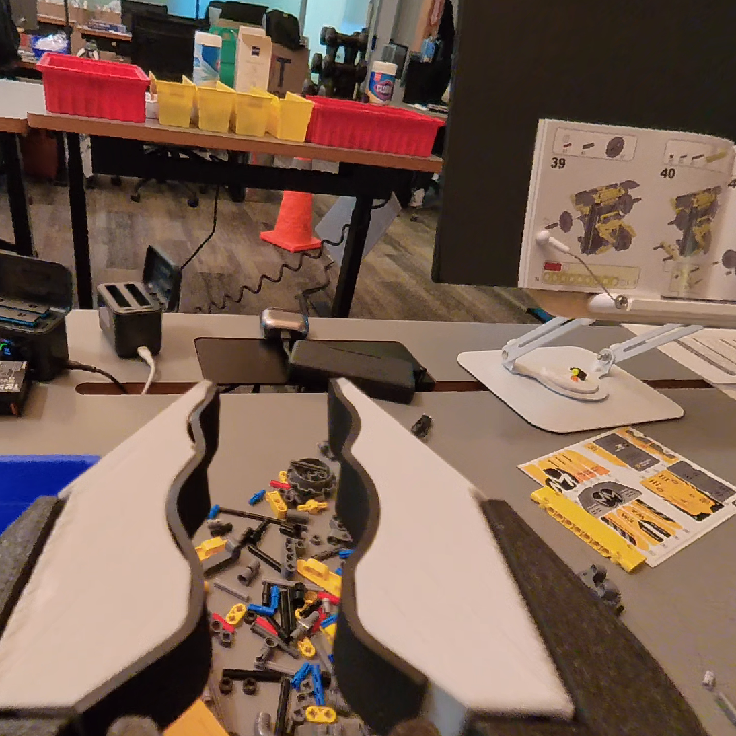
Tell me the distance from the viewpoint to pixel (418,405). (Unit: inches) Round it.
about 22 inches
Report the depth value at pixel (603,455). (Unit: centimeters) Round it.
about 56 centimeters
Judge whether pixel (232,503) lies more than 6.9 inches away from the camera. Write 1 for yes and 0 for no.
1
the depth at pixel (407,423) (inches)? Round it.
about 21 inches
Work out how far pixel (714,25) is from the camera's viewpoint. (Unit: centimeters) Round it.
about 52 centimeters
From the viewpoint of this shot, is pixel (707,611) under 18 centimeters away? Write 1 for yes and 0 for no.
0
